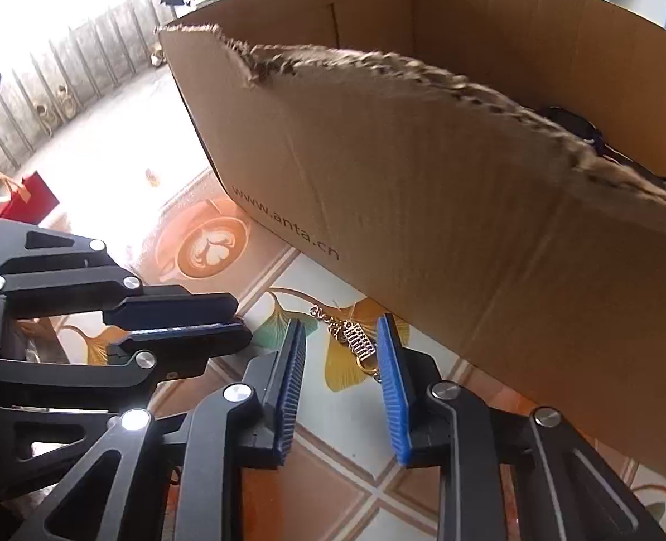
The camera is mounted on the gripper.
Q: Report the depth value at the surface at 370,116.
A) 68 millimetres
B) 183 millimetres
C) 41 millimetres
D) 111 millimetres
A: A
Q: Report the depth value at the surface at 484,23.
A) 49 millimetres
B) 191 millimetres
C) 97 millimetres
D) 376 millimetres
A: B
Q: Report the depth value at the surface at 239,80.
A) 194 millimetres
B) 89 millimetres
A: B
Q: Report the depth value at the surface at 264,189.
A) 143 millimetres
B) 41 millimetres
C) 77 millimetres
A: A
